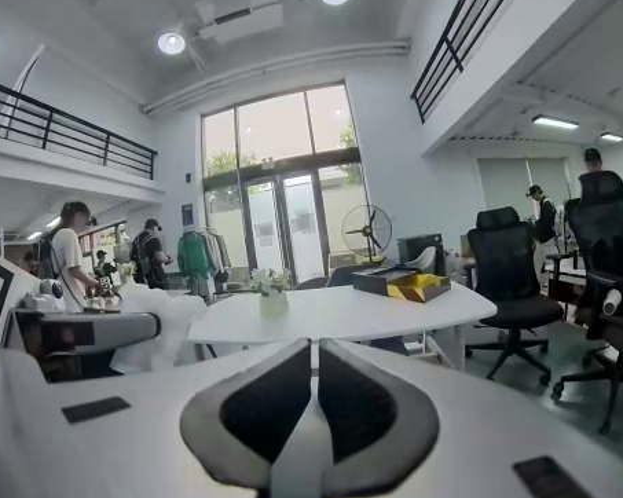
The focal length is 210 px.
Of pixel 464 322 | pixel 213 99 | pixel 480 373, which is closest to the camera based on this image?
pixel 464 322

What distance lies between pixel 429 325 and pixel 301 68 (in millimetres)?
5226

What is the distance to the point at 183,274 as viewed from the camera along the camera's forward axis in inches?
130.89

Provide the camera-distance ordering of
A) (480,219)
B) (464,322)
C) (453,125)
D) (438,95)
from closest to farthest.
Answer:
(464,322) → (480,219) → (453,125) → (438,95)

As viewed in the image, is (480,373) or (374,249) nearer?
(480,373)

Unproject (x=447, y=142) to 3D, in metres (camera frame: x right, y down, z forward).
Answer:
(2.741, -2.129, 3.424)

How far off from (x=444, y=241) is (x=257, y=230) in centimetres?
376.5

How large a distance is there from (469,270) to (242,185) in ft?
13.970

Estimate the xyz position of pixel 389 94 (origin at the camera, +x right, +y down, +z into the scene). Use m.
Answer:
(1.622, -3.211, 3.525)

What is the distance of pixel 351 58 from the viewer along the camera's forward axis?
11.109 ft

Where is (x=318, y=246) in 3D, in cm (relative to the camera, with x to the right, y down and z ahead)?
(13.6, -4.1, 412.8)

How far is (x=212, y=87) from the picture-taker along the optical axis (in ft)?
11.894

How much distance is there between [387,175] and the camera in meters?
3.677

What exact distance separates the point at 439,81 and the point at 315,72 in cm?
259.4

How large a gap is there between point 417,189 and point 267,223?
10.043ft

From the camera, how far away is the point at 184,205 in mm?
4138

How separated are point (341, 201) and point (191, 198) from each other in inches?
126.68

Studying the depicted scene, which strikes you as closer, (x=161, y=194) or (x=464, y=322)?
(x=464, y=322)

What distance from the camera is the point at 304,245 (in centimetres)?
416.3

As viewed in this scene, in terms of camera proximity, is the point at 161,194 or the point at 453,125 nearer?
the point at 453,125

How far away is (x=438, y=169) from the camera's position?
3507 millimetres

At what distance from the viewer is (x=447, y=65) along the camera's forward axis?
2050 mm

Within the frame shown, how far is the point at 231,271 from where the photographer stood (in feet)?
14.451
